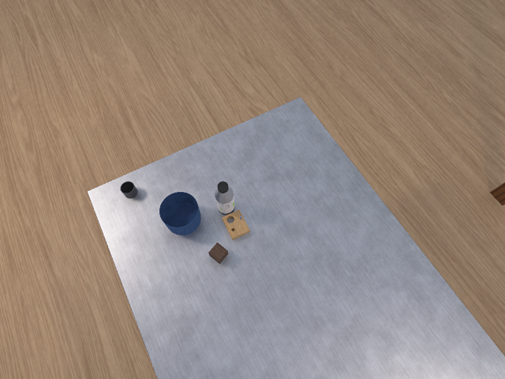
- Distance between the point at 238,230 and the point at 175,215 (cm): 20 cm
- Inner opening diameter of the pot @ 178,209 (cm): 11 cm
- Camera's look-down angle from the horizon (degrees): 64°
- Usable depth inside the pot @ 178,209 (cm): 7 cm
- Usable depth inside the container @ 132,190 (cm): 3 cm
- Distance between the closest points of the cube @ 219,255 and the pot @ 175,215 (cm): 8 cm
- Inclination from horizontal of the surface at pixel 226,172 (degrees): 0°
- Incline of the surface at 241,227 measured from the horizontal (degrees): 0°
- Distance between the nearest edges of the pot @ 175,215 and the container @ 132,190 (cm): 12 cm
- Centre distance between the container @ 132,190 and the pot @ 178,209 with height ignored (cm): 19 cm
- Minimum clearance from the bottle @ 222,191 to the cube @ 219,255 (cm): 10 cm
